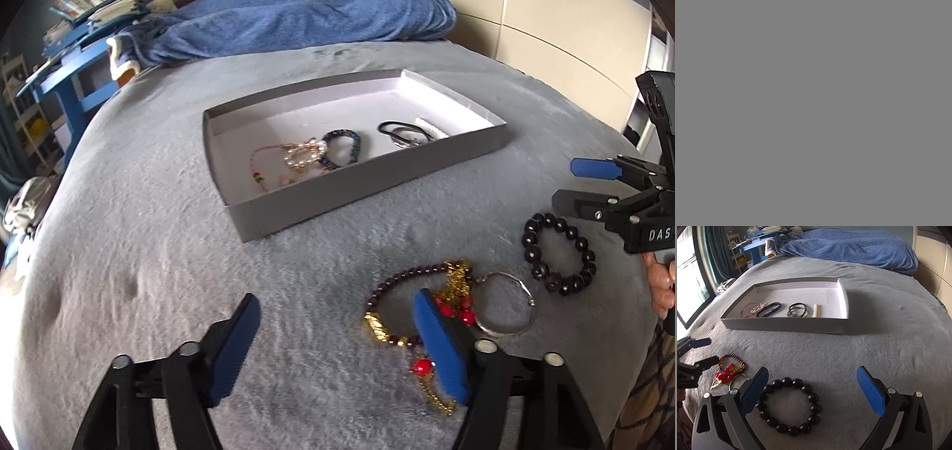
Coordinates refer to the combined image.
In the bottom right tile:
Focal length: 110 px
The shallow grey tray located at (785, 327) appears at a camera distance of 8 inches.
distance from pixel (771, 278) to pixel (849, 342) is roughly 18 inches
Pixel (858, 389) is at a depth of 5 inches.
